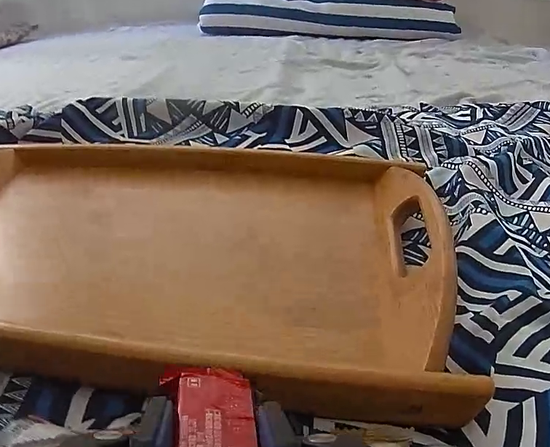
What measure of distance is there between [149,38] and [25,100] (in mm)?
630

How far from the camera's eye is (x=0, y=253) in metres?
0.313

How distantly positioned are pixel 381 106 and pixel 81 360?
20.27 inches

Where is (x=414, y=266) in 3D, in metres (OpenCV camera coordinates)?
(0.081, 0.024, 0.306)

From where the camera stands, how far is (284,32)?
1256mm

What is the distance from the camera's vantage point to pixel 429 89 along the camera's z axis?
0.764 m

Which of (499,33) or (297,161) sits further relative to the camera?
(499,33)

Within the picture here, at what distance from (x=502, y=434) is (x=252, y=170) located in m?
0.287

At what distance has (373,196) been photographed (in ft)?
1.295

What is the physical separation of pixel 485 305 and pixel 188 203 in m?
0.209

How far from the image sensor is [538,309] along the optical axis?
265mm

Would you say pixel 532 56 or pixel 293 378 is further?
pixel 532 56

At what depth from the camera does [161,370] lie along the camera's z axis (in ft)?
0.682

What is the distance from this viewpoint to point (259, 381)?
0.204 metres

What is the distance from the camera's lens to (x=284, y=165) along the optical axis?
0.425 metres

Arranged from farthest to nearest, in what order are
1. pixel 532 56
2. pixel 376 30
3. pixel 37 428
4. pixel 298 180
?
pixel 376 30 → pixel 532 56 → pixel 298 180 → pixel 37 428

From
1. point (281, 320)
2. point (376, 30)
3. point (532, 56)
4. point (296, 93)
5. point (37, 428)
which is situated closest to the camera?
point (37, 428)

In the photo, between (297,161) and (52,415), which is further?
(297,161)

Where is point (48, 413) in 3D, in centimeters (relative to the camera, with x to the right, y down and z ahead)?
(-9.5, 7.9, 20.5)

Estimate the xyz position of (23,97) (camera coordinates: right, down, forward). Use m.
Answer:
(-0.379, -0.201, 0.758)

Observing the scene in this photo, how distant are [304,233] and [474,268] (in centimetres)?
10.7

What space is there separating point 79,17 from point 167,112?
1.368m

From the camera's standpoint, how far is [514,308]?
26.2cm
